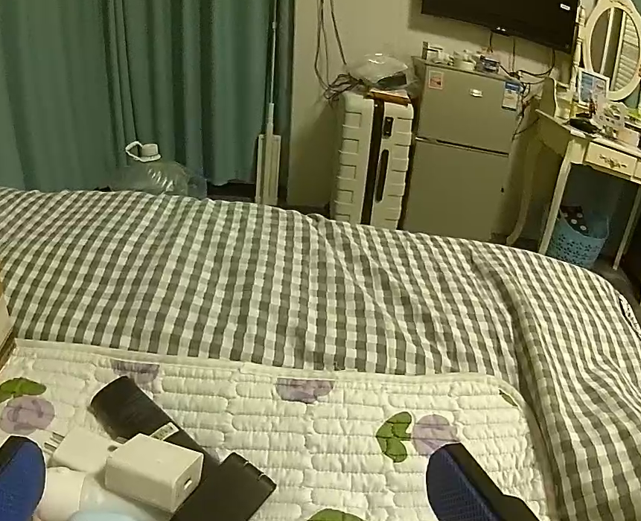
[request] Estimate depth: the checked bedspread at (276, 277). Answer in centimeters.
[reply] 45.7 cm.
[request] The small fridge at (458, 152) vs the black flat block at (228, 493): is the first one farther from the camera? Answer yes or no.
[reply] Yes.
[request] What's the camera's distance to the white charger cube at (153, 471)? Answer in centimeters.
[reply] 24.6 cm.
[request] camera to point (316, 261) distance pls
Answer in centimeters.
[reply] 48.8 cm.
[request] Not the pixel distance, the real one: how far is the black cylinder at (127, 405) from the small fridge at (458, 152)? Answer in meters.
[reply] 1.666 m.
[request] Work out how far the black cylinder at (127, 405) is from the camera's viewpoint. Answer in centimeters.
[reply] 32.1 cm.
